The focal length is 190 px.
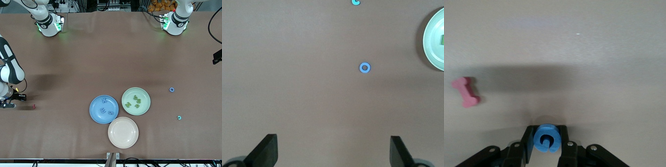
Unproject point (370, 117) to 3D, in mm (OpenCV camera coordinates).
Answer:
(126, 114, 641)

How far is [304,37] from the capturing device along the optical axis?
1.943 feet

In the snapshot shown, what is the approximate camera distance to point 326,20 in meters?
0.573

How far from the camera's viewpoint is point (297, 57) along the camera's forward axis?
2.006ft

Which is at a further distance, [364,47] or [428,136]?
[428,136]

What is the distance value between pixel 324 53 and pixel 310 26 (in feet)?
0.304

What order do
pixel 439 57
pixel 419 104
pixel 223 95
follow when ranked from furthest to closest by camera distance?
1. pixel 223 95
2. pixel 419 104
3. pixel 439 57

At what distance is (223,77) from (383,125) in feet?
1.820

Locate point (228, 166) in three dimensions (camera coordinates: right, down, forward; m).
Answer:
(-0.056, 0.045, 0.110)

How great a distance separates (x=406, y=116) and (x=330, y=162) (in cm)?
31.3

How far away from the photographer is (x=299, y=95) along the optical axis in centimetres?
64.3

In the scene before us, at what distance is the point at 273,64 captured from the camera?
24.55 inches

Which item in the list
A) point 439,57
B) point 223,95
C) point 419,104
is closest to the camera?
point 439,57

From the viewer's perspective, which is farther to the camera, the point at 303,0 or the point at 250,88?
the point at 250,88

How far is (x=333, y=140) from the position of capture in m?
0.675

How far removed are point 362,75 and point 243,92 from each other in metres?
0.397

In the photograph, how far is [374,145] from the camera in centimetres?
66.6

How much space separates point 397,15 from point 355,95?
279 mm

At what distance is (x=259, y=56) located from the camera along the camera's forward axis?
62.2cm

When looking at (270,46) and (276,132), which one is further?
(276,132)

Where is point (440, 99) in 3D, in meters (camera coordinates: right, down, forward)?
(0.351, 0.053, 0.603)

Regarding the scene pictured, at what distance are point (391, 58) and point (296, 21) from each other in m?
0.314

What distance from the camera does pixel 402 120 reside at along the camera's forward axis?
63.4cm
